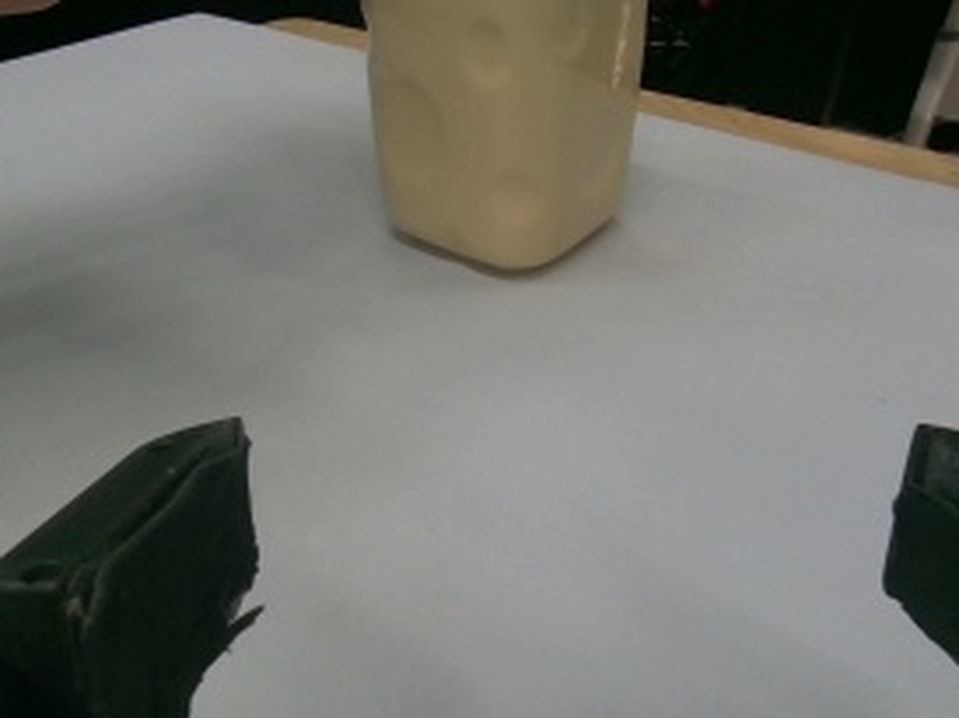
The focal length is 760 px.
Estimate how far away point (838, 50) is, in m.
1.453
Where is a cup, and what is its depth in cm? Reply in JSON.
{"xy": [502, 75], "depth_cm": 24.0}
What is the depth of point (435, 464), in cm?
22.0
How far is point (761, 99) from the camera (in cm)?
167.0
